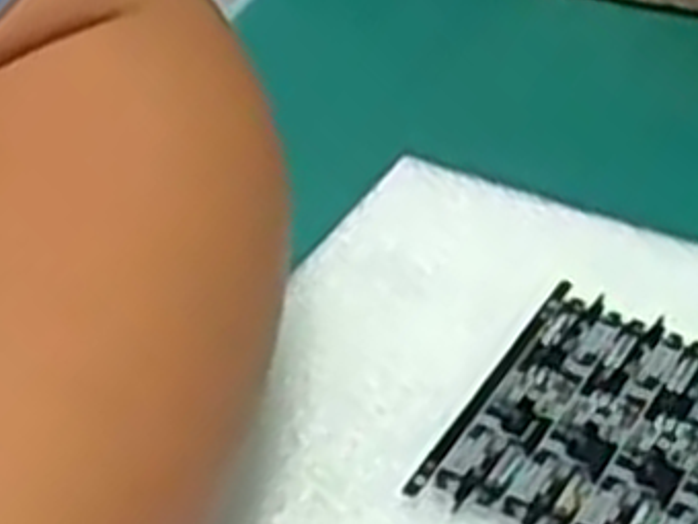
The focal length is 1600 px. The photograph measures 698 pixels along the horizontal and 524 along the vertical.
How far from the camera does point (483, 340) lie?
383mm

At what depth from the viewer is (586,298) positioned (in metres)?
0.391

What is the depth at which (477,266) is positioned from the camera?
15.96 inches

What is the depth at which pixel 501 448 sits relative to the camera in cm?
35.0

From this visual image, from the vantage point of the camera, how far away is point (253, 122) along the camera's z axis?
1.119ft

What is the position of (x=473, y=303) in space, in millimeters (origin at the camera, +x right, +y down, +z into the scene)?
(31, 10, 393)

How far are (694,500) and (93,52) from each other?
0.157m

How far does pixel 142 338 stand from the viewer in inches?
12.82

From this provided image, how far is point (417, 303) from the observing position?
0.394 meters

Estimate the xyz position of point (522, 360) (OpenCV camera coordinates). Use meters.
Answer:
(0.041, 0.023, 0.373)

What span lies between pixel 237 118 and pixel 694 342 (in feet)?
0.404

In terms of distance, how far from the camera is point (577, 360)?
372mm

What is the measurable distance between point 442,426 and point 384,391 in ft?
0.054

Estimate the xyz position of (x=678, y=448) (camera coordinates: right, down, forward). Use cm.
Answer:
(7.3, 4.1, 35.0)

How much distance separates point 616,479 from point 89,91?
0.138 m

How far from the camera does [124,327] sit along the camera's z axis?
32.6cm

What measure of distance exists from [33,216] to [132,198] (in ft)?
0.066
